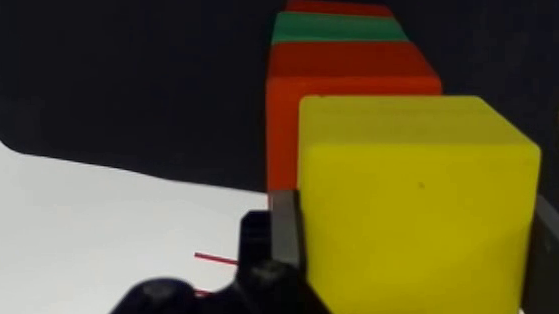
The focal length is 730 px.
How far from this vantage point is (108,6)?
1.167 ft

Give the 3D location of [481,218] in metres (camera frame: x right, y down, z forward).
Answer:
(0.044, 0.013, 0.158)

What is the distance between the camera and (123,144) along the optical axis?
1.258 ft

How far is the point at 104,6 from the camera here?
14.01 inches

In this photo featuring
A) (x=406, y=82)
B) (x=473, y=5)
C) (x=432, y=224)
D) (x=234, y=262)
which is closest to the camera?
(x=432, y=224)

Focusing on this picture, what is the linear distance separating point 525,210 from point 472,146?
0.018 m

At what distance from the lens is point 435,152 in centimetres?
15.4

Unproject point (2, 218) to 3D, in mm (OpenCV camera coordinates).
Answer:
(-153, 34, 405)

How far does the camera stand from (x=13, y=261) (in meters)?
0.415

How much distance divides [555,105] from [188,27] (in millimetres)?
187

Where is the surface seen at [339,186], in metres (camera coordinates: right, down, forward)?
(0.013, 0.006, 0.157)

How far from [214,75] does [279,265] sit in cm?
24.2

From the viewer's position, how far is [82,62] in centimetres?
36.7

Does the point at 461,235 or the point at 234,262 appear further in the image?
the point at 234,262

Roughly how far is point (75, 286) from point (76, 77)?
125 mm

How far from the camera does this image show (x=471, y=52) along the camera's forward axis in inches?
14.07

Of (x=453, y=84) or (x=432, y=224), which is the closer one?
(x=432, y=224)

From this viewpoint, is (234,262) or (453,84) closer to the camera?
(453,84)

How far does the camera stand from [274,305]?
0.391 feet

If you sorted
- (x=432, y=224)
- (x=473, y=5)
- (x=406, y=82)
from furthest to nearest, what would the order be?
(x=473, y=5) > (x=406, y=82) > (x=432, y=224)

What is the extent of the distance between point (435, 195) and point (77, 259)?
0.299m

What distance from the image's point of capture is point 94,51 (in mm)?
365

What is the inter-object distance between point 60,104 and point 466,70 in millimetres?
206
